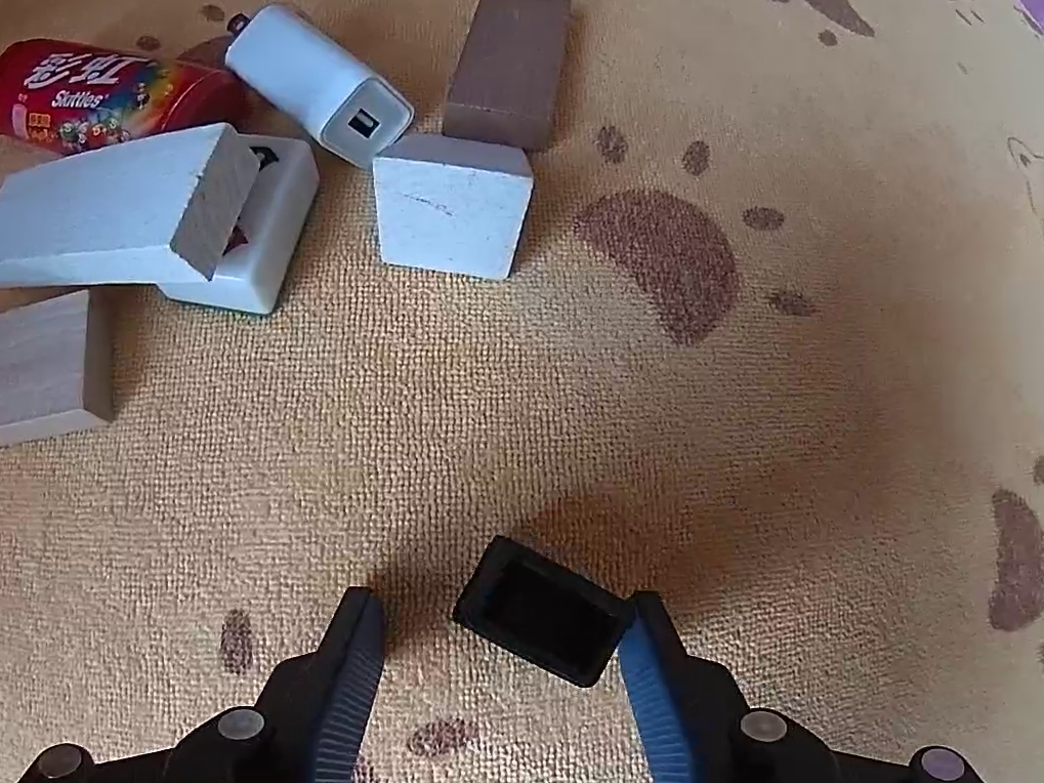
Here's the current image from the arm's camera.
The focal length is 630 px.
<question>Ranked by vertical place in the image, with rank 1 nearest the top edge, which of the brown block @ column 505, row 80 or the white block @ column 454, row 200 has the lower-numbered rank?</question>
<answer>The brown block</answer>
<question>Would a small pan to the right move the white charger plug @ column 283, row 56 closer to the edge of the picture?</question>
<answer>Yes</answer>
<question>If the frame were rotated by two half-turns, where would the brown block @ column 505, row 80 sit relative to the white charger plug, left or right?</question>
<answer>Right</answer>
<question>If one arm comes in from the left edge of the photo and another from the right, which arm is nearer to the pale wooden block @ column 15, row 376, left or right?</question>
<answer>Left</answer>
